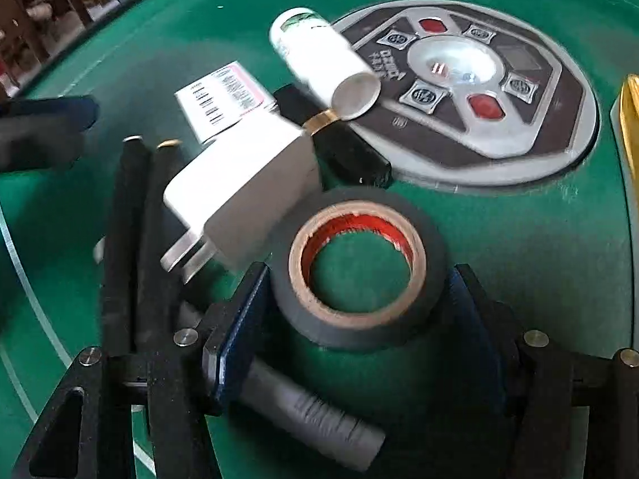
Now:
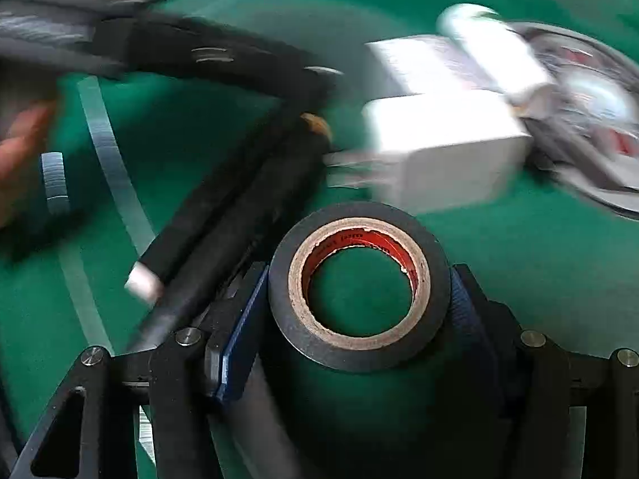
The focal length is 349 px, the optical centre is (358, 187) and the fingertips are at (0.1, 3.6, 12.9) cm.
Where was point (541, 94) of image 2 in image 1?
[349, 90]
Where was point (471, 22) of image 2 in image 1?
[283, 31]
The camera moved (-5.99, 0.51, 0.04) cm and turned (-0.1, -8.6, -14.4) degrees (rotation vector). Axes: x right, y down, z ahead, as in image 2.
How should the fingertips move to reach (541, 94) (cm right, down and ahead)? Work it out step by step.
Match in image 1: (349, 90)
Lens distortion: too large to triangulate
Depth by eye ~ 16.9 cm
Right of the camera ~ 10.1 cm
Down from the camera ~ -5.2 cm
Offset = (right, down, depth) - fingertips = (10.1, -5.2, 16.9) - (0.1, 3.6, 12.9) = (10.0, -8.8, 4.0) cm
Between the fingers? no
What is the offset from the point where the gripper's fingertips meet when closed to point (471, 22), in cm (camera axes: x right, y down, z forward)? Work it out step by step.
Match in image 1: (283, 31)
Lens distortion: too large to triangulate
Depth by eye ~ 19.4 cm
Right of the camera ~ 7.1 cm
Down from the camera ~ -10.4 cm
Offset = (right, down, depth) - fingertips = (7.1, -10.4, 19.4) - (0.1, 3.6, 12.9) = (7.0, -14.0, 6.5) cm
Between the fingers? no
